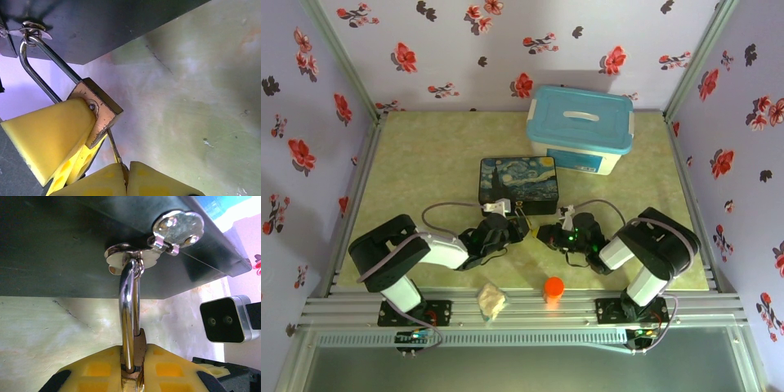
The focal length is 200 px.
From where the picture was taken, point [166, 9] is about 0.092 m away.
From the lens, the padlock at [97, 111] is about 0.097 m away.
The image puts point [16, 24] at a depth of 0.101 m.
The Euclidean distance from the padlock at [97, 111] to point [24, 168] measures 0.041 m.
From the camera's viewpoint, the farther of point [176, 34] and point [256, 11] is point [176, 34].
The range from the camera to point [24, 168] is 0.087 m.
